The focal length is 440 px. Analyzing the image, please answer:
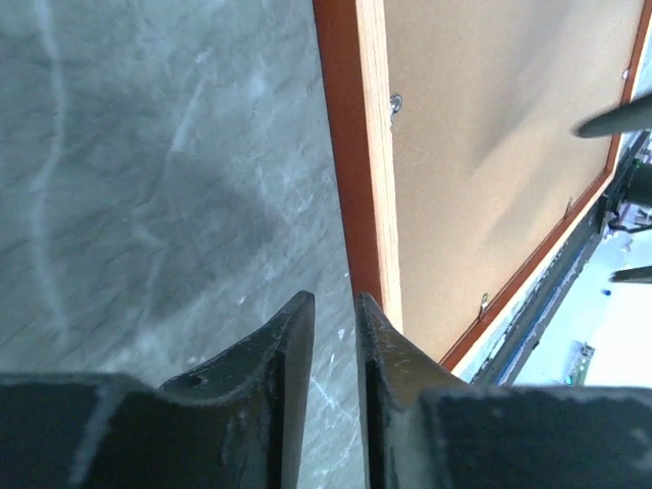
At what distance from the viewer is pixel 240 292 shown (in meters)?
0.164

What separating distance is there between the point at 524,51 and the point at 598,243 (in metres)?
0.521

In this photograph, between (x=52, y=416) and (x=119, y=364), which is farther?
(x=119, y=364)

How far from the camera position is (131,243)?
12.8cm

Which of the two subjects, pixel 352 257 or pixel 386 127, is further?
pixel 352 257

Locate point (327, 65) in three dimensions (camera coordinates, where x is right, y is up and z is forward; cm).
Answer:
(0.1, 6.3, 15.5)

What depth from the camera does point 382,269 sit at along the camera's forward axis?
194 millimetres

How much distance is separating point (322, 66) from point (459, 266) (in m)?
0.168

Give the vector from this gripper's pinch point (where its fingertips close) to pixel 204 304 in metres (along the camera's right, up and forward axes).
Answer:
(-0.044, -0.002, 0.004)

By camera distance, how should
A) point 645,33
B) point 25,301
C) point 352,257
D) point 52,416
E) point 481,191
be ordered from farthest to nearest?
point 645,33 → point 481,191 → point 352,257 → point 25,301 → point 52,416

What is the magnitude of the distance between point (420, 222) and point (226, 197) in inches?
4.43

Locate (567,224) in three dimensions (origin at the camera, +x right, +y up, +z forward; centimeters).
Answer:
(24.3, 2.0, 42.6)

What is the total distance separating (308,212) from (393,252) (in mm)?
45

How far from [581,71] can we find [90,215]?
0.363 m

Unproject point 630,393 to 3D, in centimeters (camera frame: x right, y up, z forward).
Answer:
(2.3, -1.1, 3.2)

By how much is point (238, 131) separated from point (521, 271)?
0.315 metres

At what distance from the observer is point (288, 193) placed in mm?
166

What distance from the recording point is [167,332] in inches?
5.75

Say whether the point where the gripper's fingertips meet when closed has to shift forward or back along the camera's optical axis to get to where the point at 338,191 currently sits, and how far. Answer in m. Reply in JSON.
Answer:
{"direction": "forward", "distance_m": 0.036}

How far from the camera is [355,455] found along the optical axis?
277mm

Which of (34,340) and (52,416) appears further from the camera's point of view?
(34,340)

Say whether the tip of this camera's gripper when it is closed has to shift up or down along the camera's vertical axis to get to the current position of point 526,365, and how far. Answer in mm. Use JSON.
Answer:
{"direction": "down", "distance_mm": 135}

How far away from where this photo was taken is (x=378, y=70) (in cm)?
15.2

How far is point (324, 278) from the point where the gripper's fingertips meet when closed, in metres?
0.047

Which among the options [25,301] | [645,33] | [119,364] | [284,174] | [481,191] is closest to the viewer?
[25,301]

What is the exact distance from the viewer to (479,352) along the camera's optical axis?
1.312 feet

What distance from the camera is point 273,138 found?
0.152 metres
